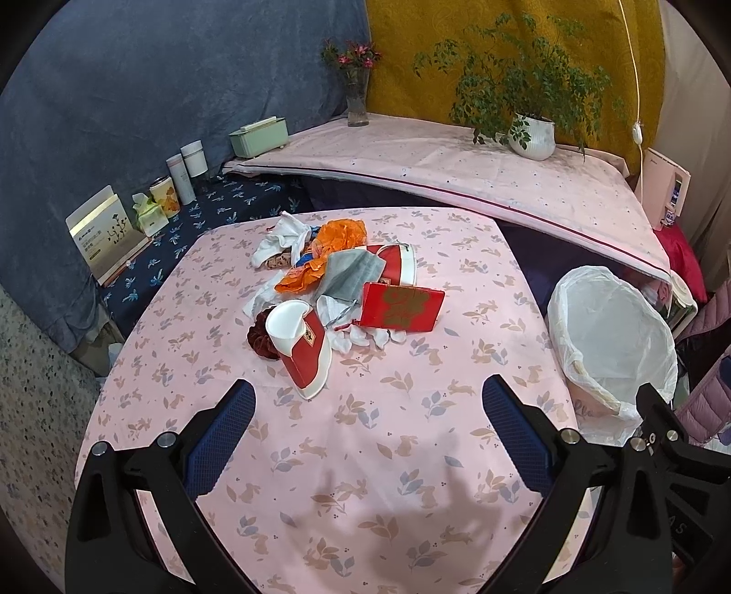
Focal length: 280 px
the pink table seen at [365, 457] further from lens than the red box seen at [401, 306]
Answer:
No.
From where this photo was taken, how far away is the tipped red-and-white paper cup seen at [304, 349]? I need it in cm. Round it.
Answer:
Approximately 27 centimeters.
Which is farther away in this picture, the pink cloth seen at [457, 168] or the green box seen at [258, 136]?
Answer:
The green box.
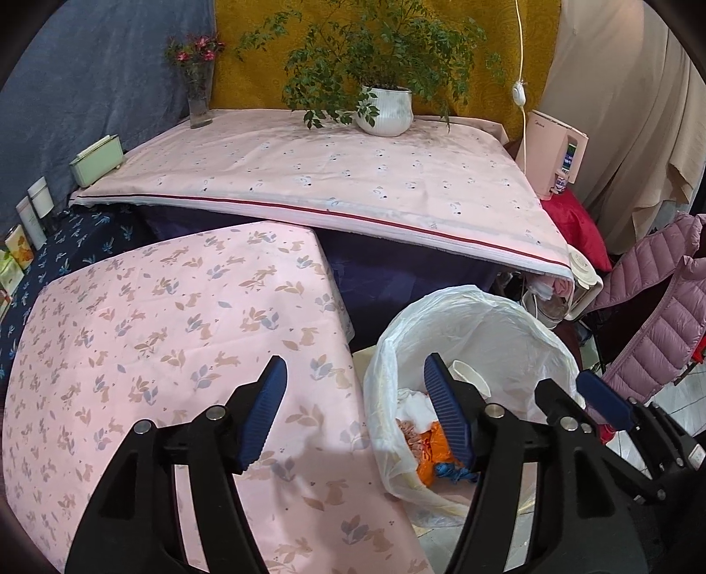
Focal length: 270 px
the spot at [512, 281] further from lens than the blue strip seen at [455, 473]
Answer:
Yes.
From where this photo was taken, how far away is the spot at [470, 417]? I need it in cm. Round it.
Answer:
Approximately 8 centimeters.
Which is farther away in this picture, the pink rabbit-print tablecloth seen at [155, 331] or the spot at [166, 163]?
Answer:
The spot at [166, 163].
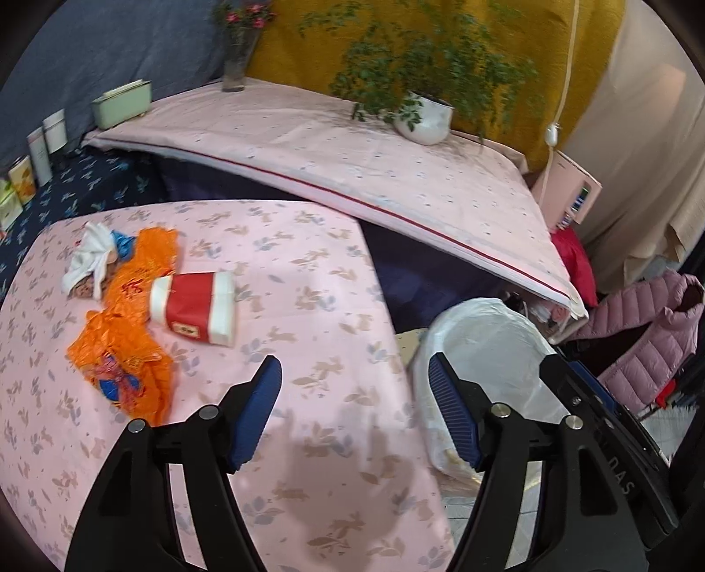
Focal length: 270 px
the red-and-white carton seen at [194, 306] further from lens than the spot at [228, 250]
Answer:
No.
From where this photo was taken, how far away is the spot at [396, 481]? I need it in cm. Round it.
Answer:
Approximately 19 centimeters.
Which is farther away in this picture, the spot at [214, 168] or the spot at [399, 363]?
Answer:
The spot at [214, 168].
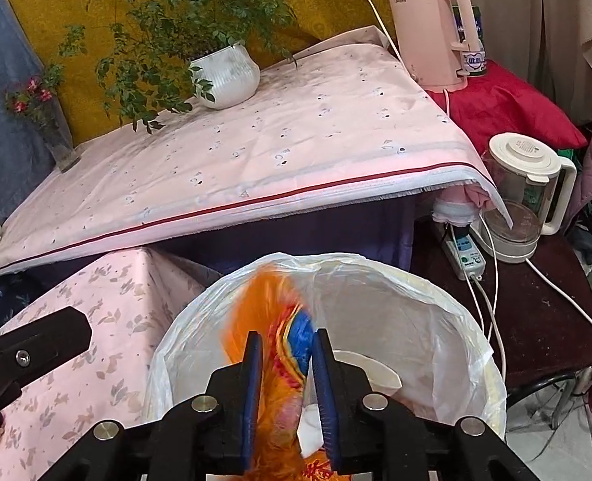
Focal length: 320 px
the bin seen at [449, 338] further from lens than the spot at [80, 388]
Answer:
No.
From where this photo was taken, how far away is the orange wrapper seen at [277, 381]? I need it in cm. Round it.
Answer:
Approximately 11 centimeters.
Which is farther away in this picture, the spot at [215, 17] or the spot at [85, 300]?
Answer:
The spot at [215, 17].
